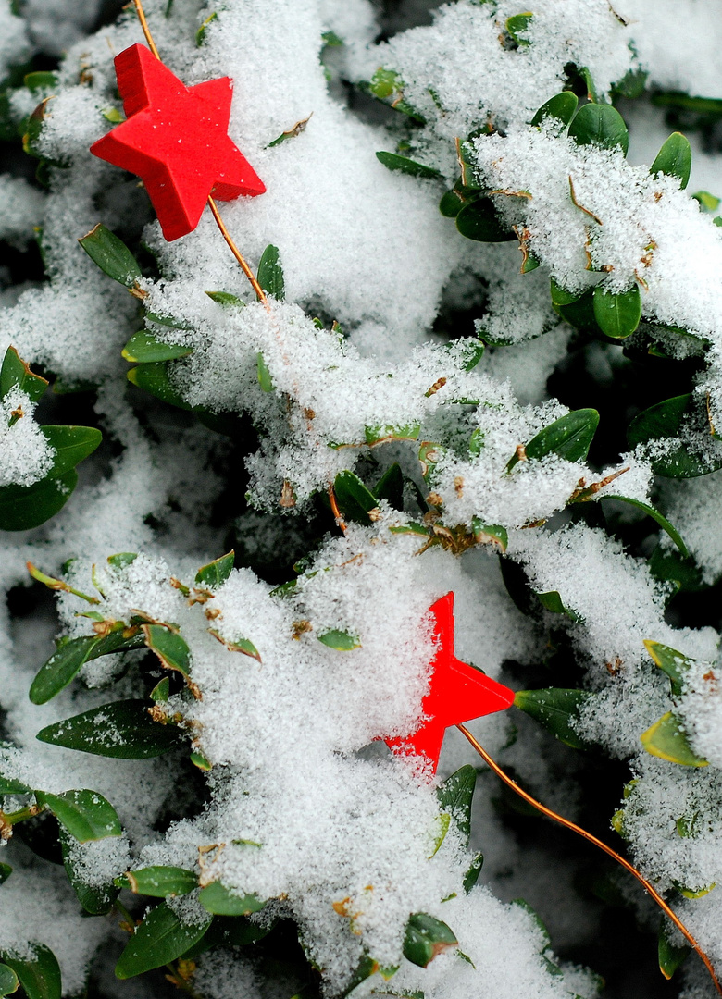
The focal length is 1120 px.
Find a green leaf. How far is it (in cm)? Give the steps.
Position in the image: (114, 733)
Endpoints: (39, 732), (182, 735)
Span in pixels = sqrt((182 - 39)**2 + (735 - 732)**2) = 143 px
Physical span ~ 2.1 cm
Distance from the camera = focal length * physical span / span in pixels = 1120 * 2.1 / 143 = 16.4 cm
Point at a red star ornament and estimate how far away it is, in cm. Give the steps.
Position in the image: (176, 141)
Endpoints: (126, 49), (206, 201)
Span in pixels = sqrt((206 - 126)**2 + (201 - 49)**2) = 172 px
Physical span ~ 2.5 cm
Distance from the camera = focal length * physical span / span in pixels = 1120 * 2.5 / 172 = 16.3 cm
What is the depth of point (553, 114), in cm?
16.6
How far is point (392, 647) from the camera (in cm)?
16.2
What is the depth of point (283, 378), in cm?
16.2
